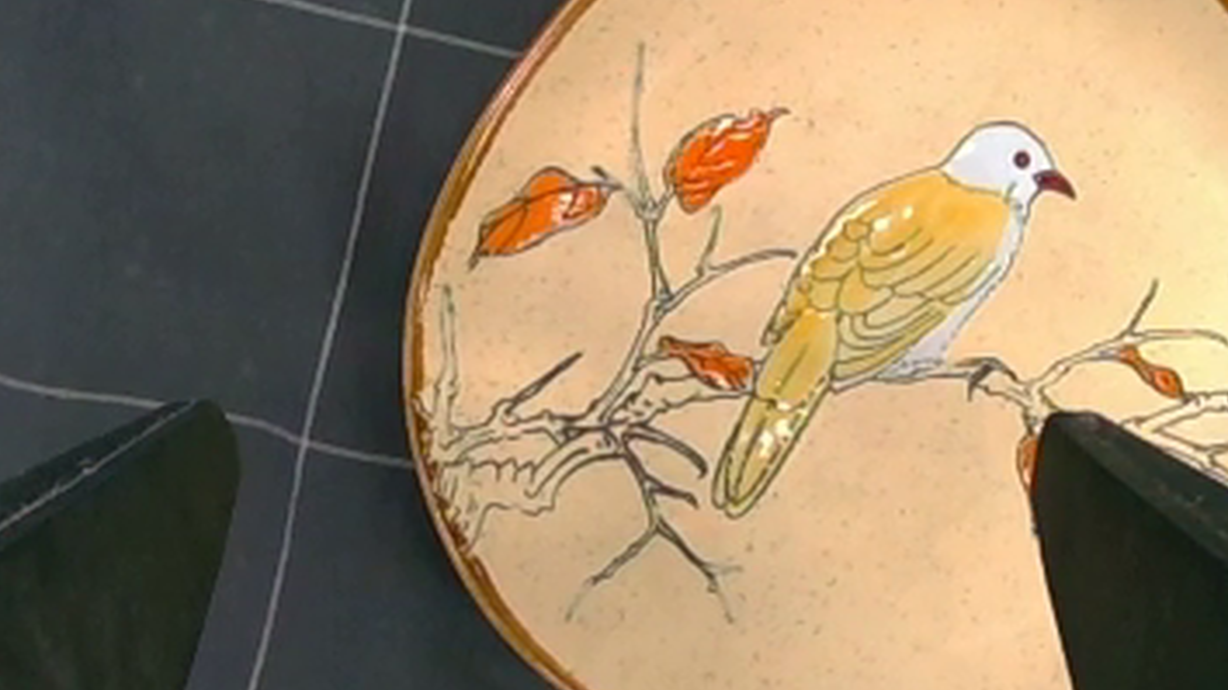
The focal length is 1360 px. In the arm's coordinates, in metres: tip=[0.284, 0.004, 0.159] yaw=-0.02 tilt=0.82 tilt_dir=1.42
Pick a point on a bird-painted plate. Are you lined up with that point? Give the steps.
Bird-painted plate: at (889, 313)
Where the gripper would land if lowered straight down: (564, 319)
Gap right in the picture: about 0.069 m
Gap up in the picture: about 0.000 m
Picture right, in the arm's axes = (cos(yaw), sin(yaw)) = (cos(-0.02), sin(-0.02)) = (1.000, -0.020)
Picture up, in the arm's axes = (-sin(yaw), cos(yaw)) = (0.020, 1.000)
Move = gap right * picture right + gap up * picture up = 0.069 * (1.000, -0.020) + 0.000 * (0.020, 1.000) = (0.069, -0.001) m
Target = tip + move = (0.284, 0.004) + (0.069, -0.001) = (0.353, 0.003) m
Distance to move = sqrt(0.069^2 + (-0.001)^2) = 0.069 m
Lined up (within 0.02 m)? 0.069 >= 0.02, so no
